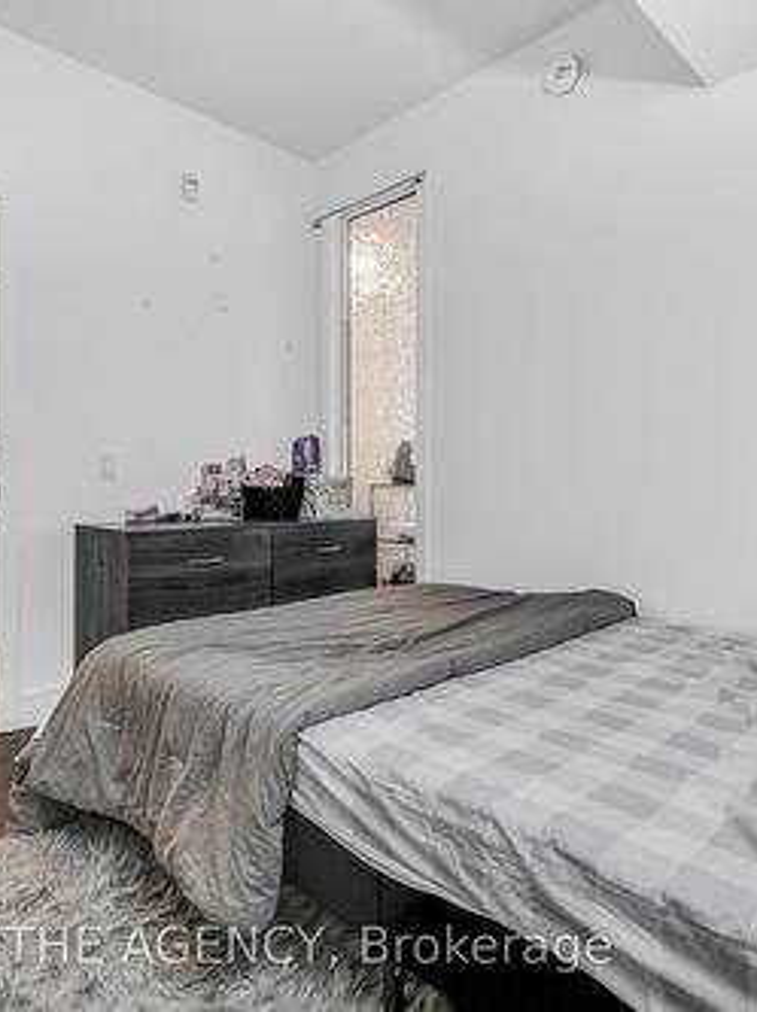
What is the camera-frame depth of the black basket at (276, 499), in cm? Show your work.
Opposite edges: (240, 496), (305, 492)
Actual size across the line of sight ≈ 29.9 cm
Size in pixels = sqrt((305 - 240)^2 + (496 - 492)^2) = 65 px
Focal length ≈ 700 px
Distance from the camera = focal length * actual size / size in pixels = 700 * 29.9 / 65 = 322.0 cm
